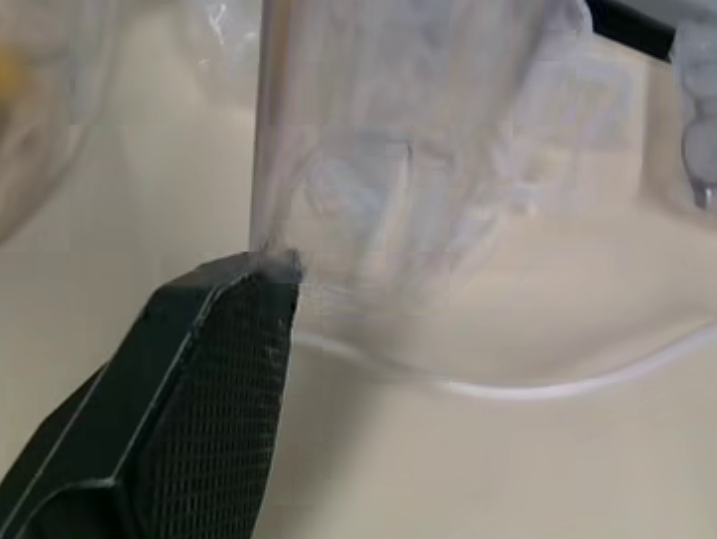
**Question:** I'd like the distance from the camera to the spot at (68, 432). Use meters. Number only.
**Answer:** 0.064

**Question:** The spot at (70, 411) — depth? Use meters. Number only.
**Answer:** 0.066

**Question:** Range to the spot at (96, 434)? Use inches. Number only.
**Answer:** 2.5

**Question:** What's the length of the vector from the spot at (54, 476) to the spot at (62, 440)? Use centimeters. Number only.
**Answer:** 0.3

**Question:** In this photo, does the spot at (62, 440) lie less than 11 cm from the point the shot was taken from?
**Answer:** yes

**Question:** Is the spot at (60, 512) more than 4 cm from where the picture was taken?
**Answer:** yes

